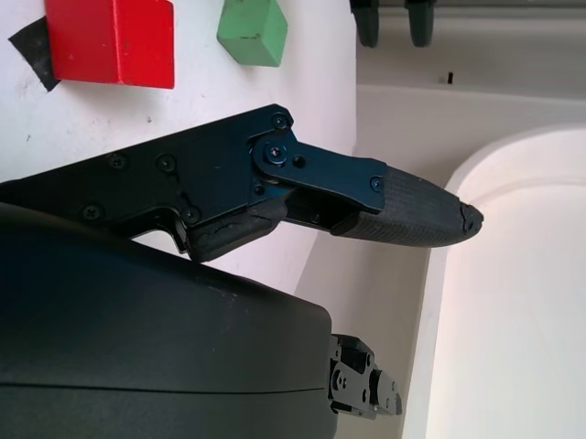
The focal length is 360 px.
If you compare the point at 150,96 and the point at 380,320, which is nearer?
the point at 150,96

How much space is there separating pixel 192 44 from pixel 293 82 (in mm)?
246

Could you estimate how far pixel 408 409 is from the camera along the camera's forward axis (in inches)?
22.43

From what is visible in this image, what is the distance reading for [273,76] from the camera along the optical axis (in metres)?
0.47

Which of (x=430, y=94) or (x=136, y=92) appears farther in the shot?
(x=430, y=94)

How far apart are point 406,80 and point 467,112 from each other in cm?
34.5

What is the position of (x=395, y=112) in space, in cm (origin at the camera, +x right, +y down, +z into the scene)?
(36.6, -42.1, 139.2)

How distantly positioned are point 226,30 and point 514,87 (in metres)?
1.45

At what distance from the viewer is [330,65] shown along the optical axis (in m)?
0.69

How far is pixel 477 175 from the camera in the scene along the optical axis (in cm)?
96.3

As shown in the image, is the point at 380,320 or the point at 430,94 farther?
the point at 430,94

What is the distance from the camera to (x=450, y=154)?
3.860 ft

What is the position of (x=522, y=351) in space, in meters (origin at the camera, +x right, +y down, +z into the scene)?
(0.460, 0.272, 0.739)

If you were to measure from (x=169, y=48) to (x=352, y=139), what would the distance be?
0.84 m

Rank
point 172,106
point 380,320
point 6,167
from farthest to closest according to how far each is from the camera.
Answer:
1. point 380,320
2. point 172,106
3. point 6,167

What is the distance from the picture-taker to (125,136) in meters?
0.26

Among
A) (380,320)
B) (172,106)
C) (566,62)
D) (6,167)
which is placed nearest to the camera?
(6,167)

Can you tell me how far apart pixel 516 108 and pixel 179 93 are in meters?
1.34

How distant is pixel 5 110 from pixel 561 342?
941 mm

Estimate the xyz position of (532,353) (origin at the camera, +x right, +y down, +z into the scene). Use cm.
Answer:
(47.7, 27.4, 73.3)

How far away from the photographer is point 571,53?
1421 mm

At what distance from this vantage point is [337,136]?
0.84 meters

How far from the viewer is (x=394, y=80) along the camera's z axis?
5.094 ft
